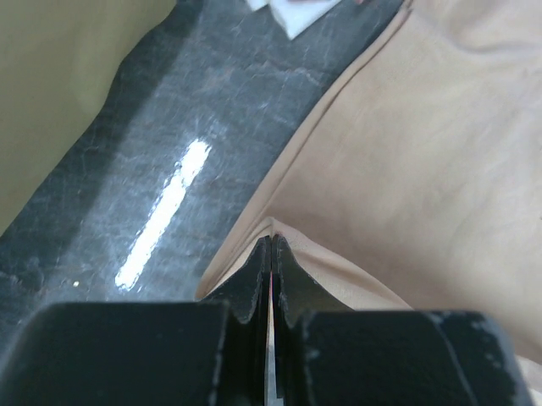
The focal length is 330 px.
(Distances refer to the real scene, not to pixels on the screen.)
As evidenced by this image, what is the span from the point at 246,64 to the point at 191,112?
4.5 centimetres

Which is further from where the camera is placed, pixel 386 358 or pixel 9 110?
pixel 9 110

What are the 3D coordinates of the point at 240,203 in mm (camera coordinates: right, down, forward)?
(-24, 0, 220)

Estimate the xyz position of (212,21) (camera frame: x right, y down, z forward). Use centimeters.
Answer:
(-3.8, -11.0, 19.8)

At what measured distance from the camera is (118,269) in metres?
0.223

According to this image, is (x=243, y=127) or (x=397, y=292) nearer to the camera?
(x=243, y=127)

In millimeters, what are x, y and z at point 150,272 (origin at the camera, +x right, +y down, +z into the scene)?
(-85, 47, 225)

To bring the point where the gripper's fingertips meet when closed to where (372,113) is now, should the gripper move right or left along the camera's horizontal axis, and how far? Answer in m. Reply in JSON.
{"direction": "right", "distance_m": 0.064}

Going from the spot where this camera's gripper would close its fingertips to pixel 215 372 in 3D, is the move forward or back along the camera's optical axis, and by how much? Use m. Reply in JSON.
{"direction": "back", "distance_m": 0.117}

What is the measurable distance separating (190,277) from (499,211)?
0.220 m

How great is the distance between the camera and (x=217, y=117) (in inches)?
8.22

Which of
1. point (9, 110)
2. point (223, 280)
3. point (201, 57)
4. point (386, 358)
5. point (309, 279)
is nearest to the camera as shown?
point (386, 358)

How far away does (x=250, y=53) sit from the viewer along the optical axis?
20.3cm

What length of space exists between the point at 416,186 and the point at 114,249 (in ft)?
0.680

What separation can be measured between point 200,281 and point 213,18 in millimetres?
168

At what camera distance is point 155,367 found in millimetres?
30

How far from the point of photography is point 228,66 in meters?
0.203

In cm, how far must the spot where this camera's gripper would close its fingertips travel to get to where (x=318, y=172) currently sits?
8.5

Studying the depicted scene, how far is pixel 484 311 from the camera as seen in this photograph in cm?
24.5

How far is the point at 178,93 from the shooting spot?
8.05 inches

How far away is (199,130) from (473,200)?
19.2cm

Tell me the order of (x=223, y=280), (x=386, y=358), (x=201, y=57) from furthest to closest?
1. (x=223, y=280)
2. (x=201, y=57)
3. (x=386, y=358)

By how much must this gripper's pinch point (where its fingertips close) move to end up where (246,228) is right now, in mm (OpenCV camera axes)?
(-18, -2, 72)

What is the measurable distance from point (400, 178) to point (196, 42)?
0.156 metres

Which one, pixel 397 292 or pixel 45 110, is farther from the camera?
pixel 397 292

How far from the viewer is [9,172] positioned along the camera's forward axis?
0.458 ft

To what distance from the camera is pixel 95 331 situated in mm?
32
